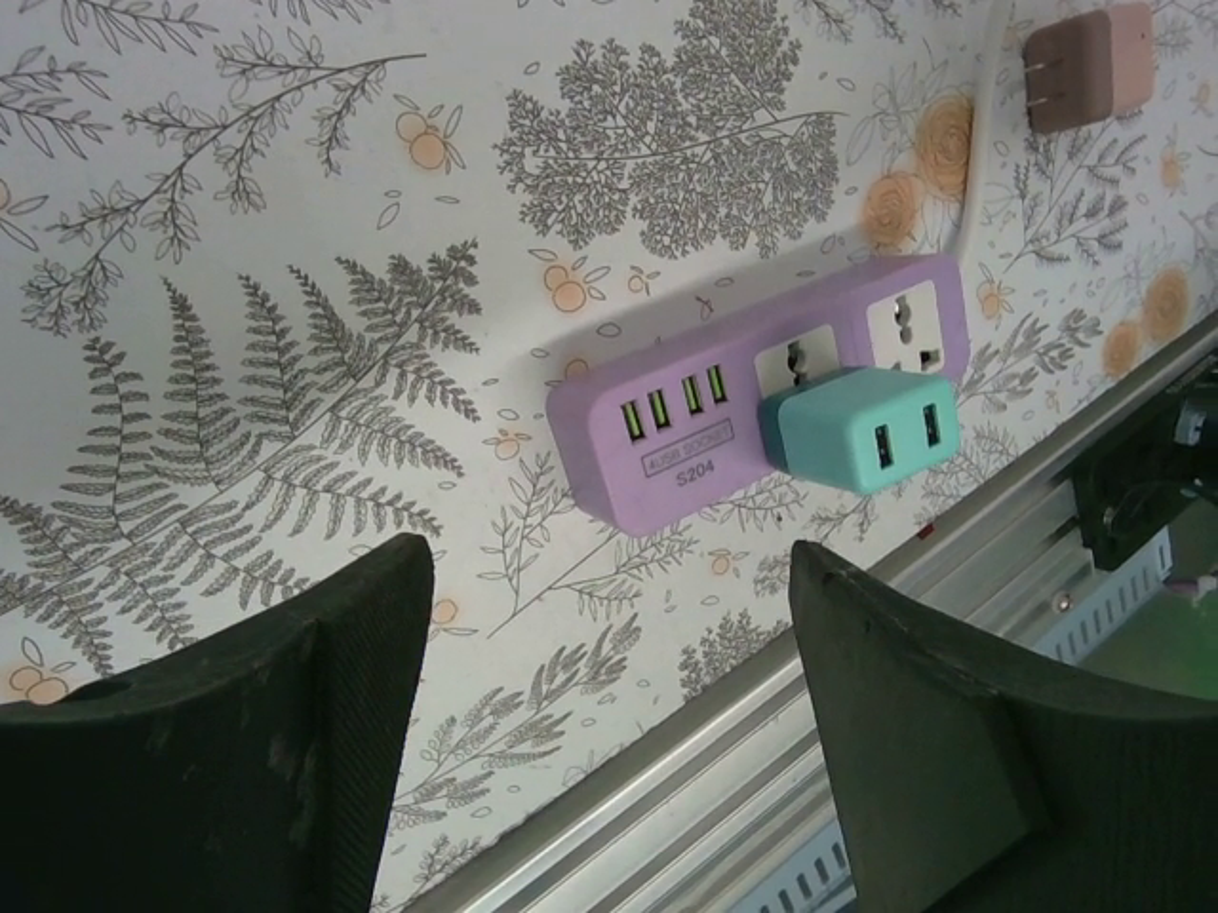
Query: Which direction, left or right, would the purple power strip need to go to end up on the other side of the teal plug as seen by the camera?
1: right
2: left
Result: 1
Query: If the teal plug were slid sideways to the nearer side edge of the photo, which edge would it reach, left or right?
1: left
2: right
Result: 2
